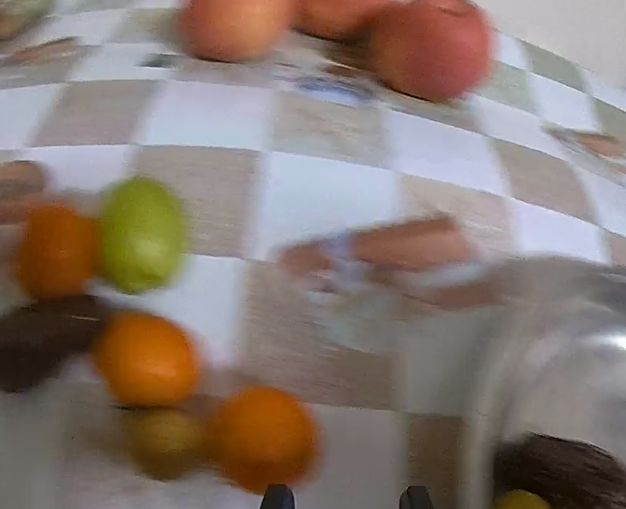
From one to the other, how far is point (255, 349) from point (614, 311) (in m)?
0.178

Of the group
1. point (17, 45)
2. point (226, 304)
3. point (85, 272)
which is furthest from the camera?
point (17, 45)

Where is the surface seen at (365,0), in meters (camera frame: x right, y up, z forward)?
(0.033, 0.184, 0.294)

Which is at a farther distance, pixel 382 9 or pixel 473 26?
pixel 382 9

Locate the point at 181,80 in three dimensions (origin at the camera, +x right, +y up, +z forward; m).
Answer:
(-0.079, 0.109, 0.262)

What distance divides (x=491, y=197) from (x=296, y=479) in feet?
0.594

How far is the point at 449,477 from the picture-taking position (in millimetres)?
159

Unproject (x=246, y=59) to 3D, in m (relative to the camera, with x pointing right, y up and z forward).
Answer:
(-0.043, 0.129, 0.282)

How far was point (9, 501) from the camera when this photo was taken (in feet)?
0.416

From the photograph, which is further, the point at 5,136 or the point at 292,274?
the point at 5,136

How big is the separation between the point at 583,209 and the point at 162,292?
24.1 cm

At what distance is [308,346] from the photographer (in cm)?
18.2

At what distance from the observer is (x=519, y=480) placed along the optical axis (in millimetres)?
153

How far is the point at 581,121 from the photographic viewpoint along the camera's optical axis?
340 mm

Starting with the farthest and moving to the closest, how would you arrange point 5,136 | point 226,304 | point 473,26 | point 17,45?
point 17,45 > point 473,26 > point 5,136 > point 226,304

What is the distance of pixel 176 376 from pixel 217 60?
0.730 ft

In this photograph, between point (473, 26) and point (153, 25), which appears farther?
point (153, 25)

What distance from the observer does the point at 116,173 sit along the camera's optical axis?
0.215m

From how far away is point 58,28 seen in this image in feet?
1.010

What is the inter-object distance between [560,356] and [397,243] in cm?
9.5

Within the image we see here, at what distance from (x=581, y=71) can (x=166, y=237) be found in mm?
415

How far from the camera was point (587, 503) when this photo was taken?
0.437 ft

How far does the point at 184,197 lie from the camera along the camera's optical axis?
0.211m
